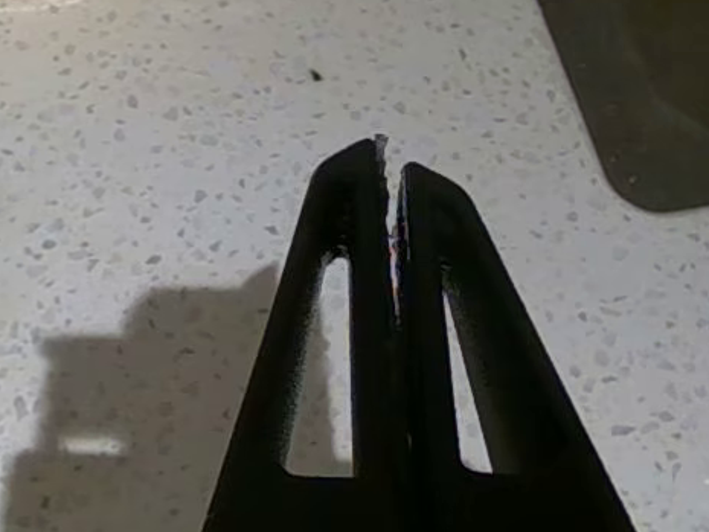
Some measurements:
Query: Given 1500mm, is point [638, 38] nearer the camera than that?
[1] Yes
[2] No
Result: 1
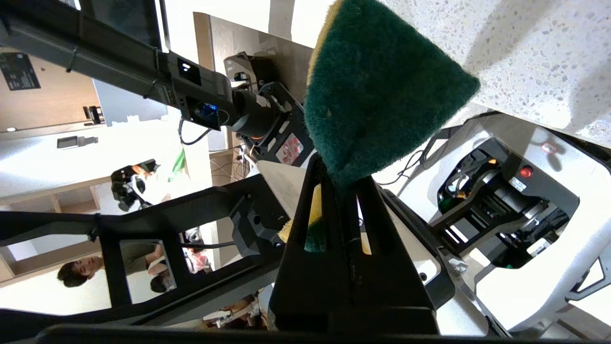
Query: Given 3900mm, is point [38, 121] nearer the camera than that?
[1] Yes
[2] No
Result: 1
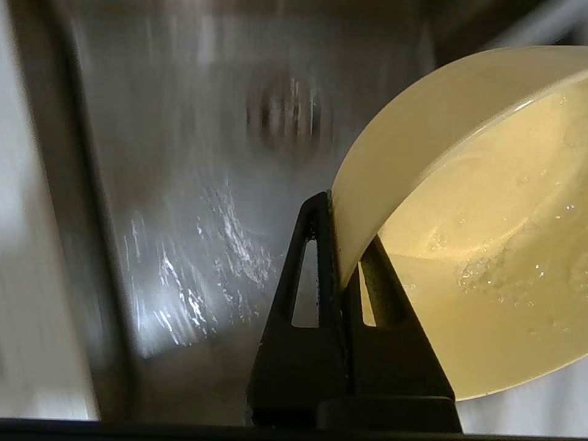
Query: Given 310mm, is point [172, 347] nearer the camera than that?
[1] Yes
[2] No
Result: 2
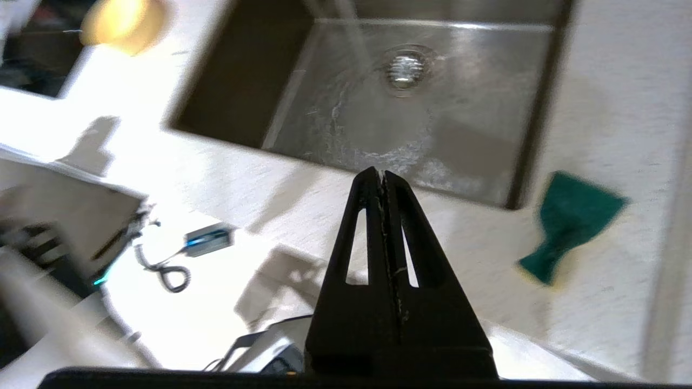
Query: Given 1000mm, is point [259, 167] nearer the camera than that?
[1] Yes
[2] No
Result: 1
